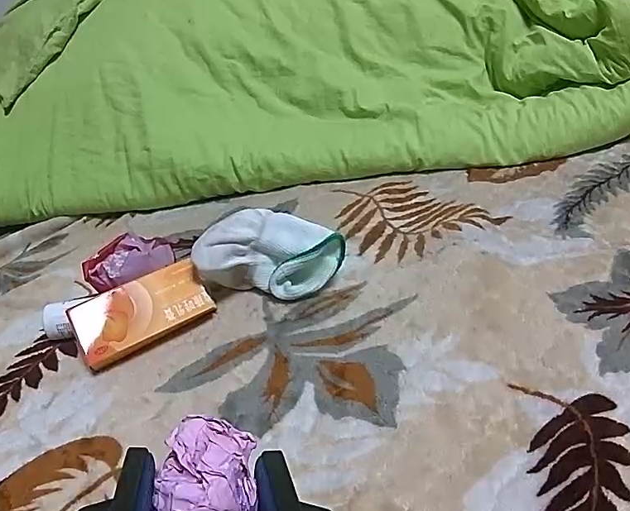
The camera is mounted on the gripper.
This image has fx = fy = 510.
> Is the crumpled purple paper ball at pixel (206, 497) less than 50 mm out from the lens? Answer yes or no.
no
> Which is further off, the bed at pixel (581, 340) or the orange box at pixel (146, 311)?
Of the bed at pixel (581, 340) and the orange box at pixel (146, 311), the more remote from the camera is the orange box.
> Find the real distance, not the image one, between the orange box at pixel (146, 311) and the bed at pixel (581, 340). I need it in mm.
The direct distance between the orange box at pixel (146, 311) and the bed at pixel (581, 340) works out to 289 mm.
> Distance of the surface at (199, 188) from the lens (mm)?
Looking through the camera, the surface at (199, 188) is about 548 mm away.
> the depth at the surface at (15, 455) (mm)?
From the viewpoint of this photo, the surface at (15, 455) is 261 mm away.
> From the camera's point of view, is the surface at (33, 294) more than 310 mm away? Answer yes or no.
yes
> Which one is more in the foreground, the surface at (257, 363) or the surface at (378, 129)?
Between the surface at (257, 363) and the surface at (378, 129), the one that comes first in depth is the surface at (257, 363).
